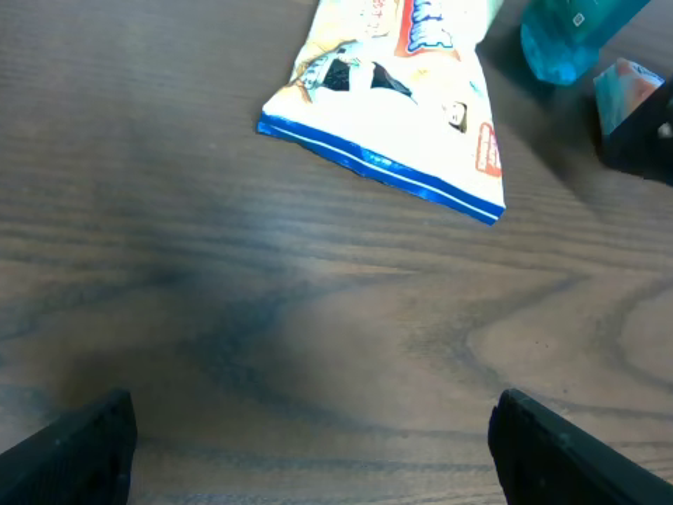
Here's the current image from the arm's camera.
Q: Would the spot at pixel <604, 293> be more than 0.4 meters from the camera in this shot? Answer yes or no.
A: no
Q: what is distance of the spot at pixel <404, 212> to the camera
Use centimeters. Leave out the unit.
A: 24.3
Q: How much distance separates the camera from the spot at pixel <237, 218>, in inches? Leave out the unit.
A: 8.2
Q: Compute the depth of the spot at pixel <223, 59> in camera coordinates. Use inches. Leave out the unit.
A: 9.5
